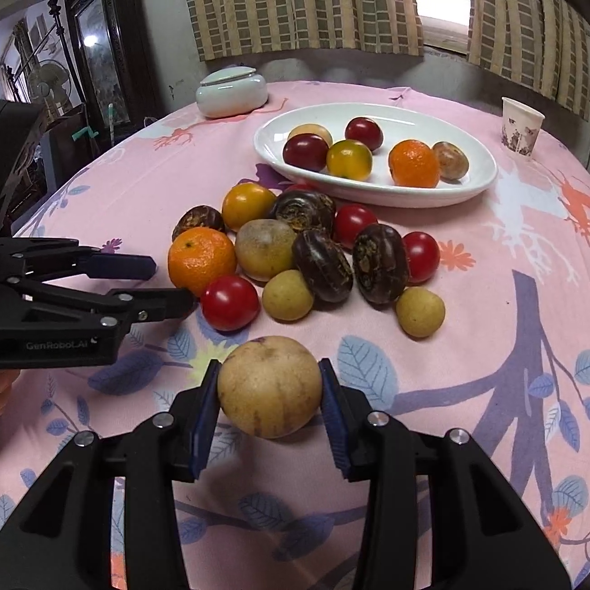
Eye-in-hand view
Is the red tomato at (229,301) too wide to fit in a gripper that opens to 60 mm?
no
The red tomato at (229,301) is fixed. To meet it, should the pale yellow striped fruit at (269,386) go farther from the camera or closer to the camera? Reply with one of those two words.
farther
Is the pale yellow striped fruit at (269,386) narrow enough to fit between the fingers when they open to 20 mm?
no
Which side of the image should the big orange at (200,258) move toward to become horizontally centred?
right
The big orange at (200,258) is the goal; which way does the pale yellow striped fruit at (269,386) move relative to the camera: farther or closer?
farther
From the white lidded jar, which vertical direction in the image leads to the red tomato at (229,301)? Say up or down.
down
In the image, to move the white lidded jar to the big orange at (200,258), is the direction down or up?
down
